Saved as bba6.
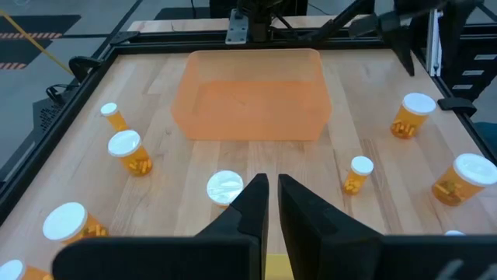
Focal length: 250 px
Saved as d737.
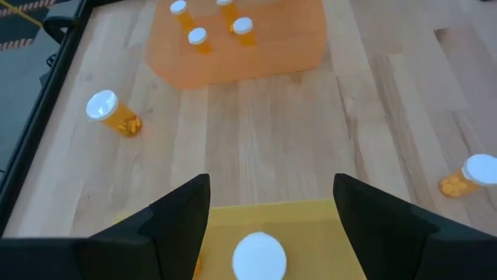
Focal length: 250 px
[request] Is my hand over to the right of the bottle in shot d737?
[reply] No.
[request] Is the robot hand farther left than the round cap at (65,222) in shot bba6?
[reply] No.
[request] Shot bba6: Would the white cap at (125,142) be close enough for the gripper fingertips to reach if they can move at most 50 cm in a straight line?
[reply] Yes.
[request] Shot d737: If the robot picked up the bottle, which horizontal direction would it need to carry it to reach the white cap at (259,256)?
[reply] Left.
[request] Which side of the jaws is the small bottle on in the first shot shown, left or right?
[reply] Left.
